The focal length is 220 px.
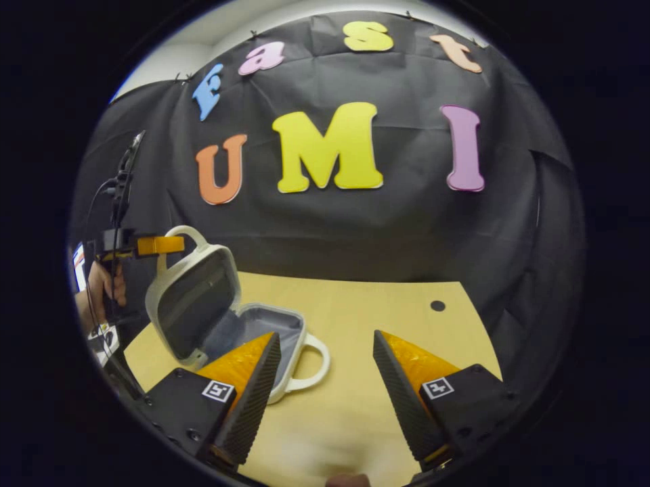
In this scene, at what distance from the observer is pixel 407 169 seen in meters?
0.652

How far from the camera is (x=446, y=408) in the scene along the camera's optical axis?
0.050 metres

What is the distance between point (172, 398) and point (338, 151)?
76.7cm

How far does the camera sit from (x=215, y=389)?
0.063m

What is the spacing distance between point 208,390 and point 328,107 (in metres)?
0.825

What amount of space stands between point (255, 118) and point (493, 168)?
0.885 meters

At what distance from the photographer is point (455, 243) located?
70.1 cm

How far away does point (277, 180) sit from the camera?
0.774 meters

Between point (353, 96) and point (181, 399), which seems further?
point (353, 96)

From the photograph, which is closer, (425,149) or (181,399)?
(181,399)

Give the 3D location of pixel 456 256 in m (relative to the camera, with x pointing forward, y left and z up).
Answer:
(0.717, -0.483, -0.040)

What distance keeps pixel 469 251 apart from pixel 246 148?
0.943 meters

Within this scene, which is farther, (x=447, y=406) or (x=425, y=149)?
(x=425, y=149)

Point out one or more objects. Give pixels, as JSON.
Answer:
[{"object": "wooden table", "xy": [365, 304]}, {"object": "suitcase", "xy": [231, 325]}, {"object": "lid", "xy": [190, 304]}]

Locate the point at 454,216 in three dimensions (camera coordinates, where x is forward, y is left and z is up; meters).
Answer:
(0.669, -0.442, 0.117)

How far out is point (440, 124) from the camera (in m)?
0.559

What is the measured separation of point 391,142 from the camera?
2.070 feet

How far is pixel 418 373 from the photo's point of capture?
8.6 cm
